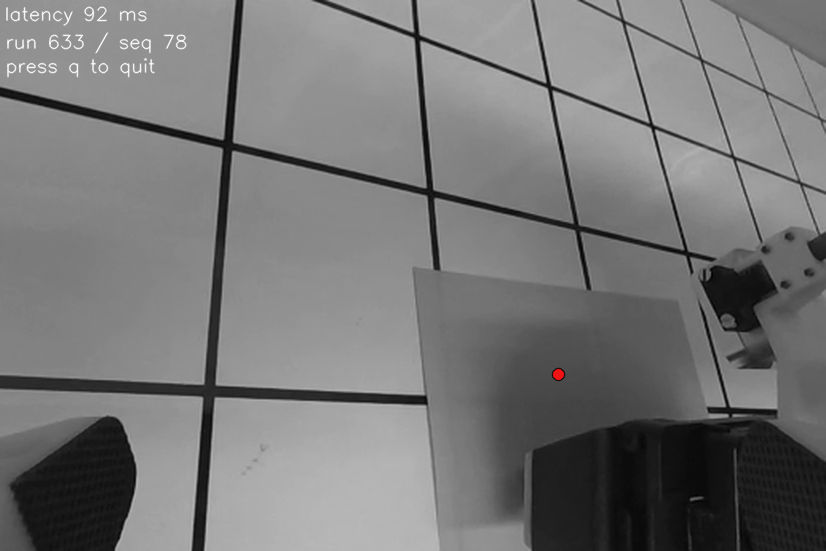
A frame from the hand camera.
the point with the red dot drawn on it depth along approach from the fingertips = 17.3 cm.
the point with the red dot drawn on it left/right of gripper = Right.
